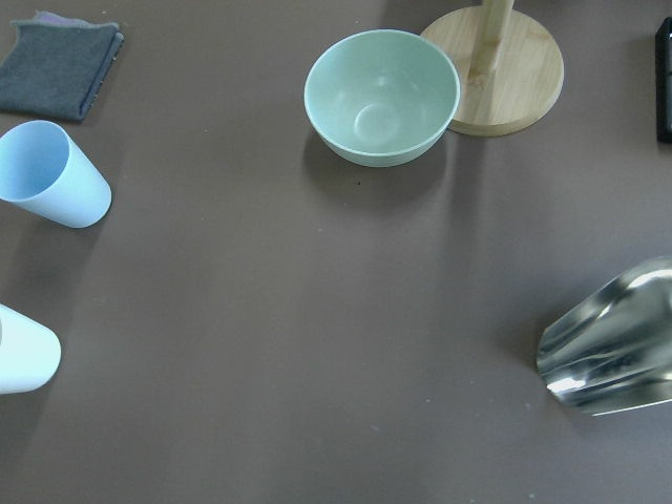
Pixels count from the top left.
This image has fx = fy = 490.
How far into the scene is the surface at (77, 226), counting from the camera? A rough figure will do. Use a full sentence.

The depth of the surface at (77, 226) is 46 cm.

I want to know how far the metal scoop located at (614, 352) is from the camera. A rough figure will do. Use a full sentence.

The distance between the lens and the metal scoop located at (614, 352) is 36 cm.

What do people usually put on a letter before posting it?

A postage stamp.

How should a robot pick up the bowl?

Pinch its rim gently and keep it level.

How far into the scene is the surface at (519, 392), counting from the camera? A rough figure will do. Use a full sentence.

The depth of the surface at (519, 392) is 38 cm.

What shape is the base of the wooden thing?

Round, like a flat disc.

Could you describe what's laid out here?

A dark brown surface has a pale green bowl near the top, beside a round wooden base with a post. On the left are a folded dark cloth, a light blue cup and a white, rounded item partly out of view. A shiny metal object sits at the right, with part of something black above it at the edge.

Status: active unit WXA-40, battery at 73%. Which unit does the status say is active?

The active unit is WXA-40.

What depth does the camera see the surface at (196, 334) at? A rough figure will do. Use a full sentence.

From where the picture was taken, the surface at (196, 334) is about 42 cm away.

